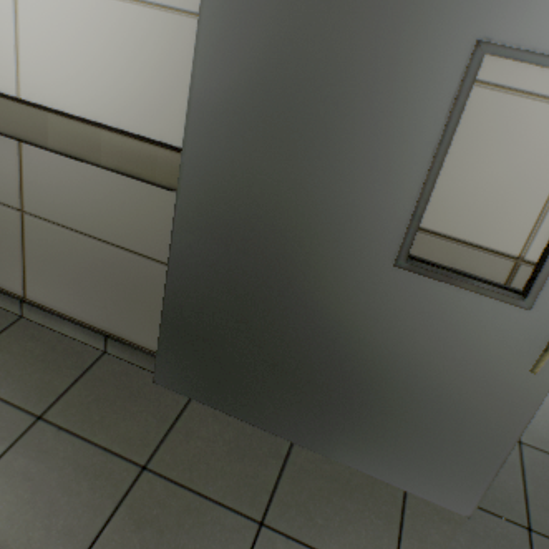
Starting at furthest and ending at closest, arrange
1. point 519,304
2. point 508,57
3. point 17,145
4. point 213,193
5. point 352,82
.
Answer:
1. point 17,145
2. point 213,193
3. point 519,304
4. point 352,82
5. point 508,57

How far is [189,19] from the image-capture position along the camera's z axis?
1.75 meters

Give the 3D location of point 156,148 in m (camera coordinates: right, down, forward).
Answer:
(-0.45, -0.48, 1.96)

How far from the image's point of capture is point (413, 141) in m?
1.65

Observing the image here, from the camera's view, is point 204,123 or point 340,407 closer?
point 204,123

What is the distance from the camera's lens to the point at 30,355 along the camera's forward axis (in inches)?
97.2

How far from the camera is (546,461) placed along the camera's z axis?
2647 millimetres

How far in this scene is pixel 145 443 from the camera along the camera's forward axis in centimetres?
221

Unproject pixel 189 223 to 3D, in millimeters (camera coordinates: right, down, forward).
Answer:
(-334, -203, 2030)

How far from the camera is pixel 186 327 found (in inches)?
89.6

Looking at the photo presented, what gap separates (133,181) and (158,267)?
391mm

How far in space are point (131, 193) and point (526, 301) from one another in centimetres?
150

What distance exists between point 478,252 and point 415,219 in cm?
26

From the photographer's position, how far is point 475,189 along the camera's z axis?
1.74 m

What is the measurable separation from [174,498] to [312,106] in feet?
4.97

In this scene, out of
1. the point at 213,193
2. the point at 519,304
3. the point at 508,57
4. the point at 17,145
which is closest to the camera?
the point at 508,57

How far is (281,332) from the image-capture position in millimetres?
2133

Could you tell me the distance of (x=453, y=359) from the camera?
6.41ft

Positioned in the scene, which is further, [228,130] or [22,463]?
[22,463]

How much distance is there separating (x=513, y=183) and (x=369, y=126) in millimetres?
480

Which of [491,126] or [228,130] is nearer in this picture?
[491,126]

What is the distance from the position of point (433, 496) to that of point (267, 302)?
3.47ft

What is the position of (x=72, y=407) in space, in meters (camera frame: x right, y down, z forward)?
(-0.88, 0.57, 2.28)
